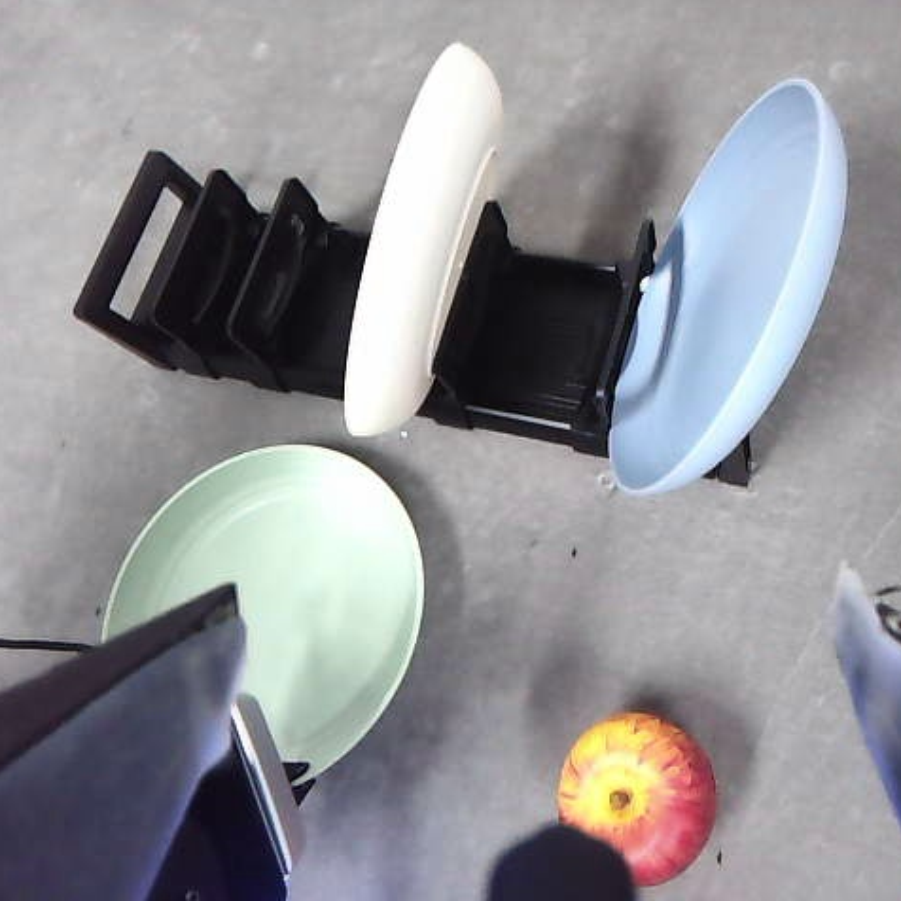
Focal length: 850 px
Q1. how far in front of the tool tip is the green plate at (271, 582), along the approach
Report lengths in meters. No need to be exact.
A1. 0.33 meters in the pointing direction.

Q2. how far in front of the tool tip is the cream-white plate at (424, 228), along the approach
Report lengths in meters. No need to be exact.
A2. 0.23 meters in the pointing direction.

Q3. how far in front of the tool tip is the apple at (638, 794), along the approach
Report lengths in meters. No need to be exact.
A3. 0.17 meters in the pointing direction.

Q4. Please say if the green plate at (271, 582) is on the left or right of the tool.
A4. Pretty sure it's left.

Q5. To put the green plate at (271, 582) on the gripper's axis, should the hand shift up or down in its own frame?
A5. Move the gripper down.

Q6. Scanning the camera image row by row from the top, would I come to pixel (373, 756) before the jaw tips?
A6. No.

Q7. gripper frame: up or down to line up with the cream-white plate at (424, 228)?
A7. Go up.

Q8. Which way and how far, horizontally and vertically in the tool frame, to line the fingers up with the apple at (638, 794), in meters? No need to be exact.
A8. It's 0.04 meters to the right and 0.20 meters down.

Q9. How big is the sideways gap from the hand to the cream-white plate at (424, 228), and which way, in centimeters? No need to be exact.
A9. It's 5 centimeters to the left.

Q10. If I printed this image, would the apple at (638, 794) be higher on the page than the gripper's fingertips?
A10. No.

